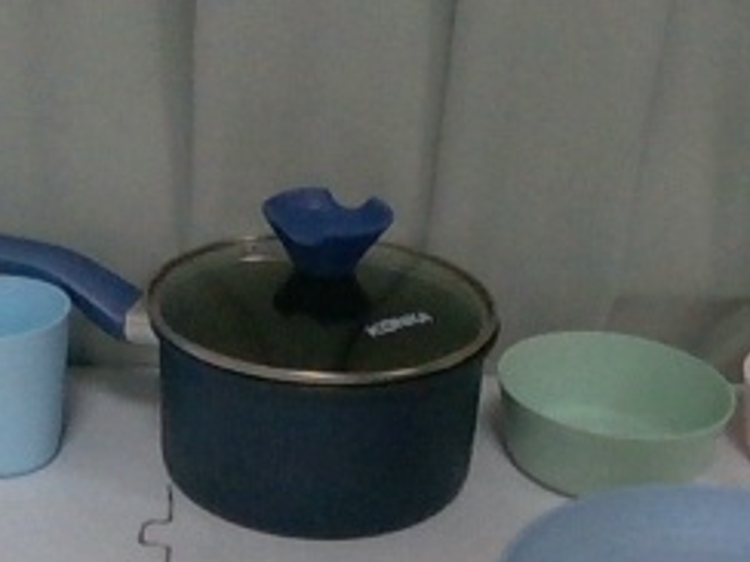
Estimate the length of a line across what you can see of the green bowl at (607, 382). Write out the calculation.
Physical span ≈ 11.6 cm
Edges: (502, 419), (732, 401)
Apparent span = √((732 − 502)² + (419 − 401)²) = 231 px
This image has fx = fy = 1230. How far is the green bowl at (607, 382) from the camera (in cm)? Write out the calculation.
Distance from the camera = focal length × physical span / apparent span = 1230 × 11.6 / 231 = 61.8 cm
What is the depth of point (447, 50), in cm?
60.4
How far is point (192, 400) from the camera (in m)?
0.569
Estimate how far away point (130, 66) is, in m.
0.609
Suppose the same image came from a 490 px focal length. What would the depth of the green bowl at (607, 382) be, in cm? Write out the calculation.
Distance from the camera = focal length × physical span / apparent span = 490 × 11.6 / 231 = 24.6 cm
